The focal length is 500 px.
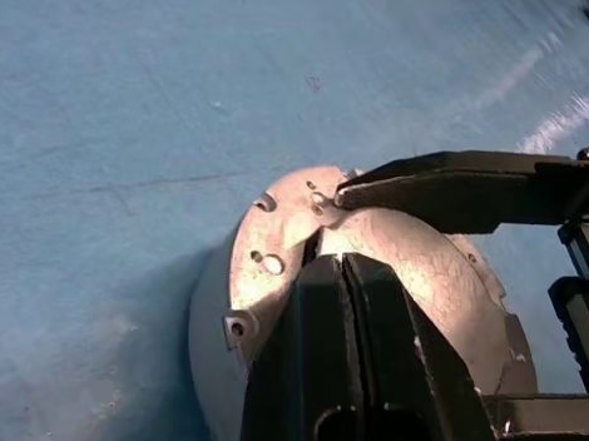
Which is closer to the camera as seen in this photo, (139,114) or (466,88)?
(139,114)

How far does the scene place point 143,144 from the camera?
0.182 meters

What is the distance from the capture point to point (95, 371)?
0.431ft

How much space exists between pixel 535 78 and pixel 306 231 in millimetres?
412

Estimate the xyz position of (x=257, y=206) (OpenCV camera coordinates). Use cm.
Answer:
(-1.0, -0.4, 13.0)

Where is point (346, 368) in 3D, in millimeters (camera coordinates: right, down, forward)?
(7, 20, 67)

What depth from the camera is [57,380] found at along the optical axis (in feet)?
0.412

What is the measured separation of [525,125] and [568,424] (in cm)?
33.8

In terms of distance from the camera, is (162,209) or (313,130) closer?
(162,209)

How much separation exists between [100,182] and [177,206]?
0.027 meters

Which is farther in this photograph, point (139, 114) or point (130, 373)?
point (139, 114)

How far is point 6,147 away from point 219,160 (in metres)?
0.075

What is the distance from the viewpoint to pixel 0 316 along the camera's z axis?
126mm

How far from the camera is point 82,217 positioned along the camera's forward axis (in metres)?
0.153

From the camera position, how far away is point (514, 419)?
0.093m

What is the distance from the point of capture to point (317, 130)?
0.240 metres

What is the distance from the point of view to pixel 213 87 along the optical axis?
217 millimetres
